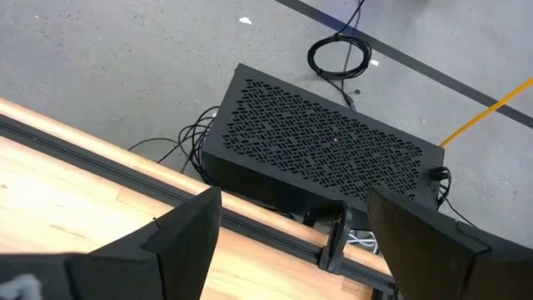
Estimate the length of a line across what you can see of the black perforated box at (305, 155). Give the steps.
Actual span: about 58.8 cm
Edge pixels: (215, 118), (432, 208)
Apparent span = sqrt((432 - 215)^2 + (208 - 118)^2) = 235 px
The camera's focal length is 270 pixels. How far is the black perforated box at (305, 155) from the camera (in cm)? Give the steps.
Depth = focal length * actual span / apparent span = 270 * 58.8 / 235 = 67.6 cm
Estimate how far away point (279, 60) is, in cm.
137.0
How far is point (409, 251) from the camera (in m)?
0.078
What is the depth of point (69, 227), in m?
0.278
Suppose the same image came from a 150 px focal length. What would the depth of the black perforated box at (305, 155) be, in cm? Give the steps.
Depth = focal length * actual span / apparent span = 150 * 58.8 / 235 = 37.5 cm
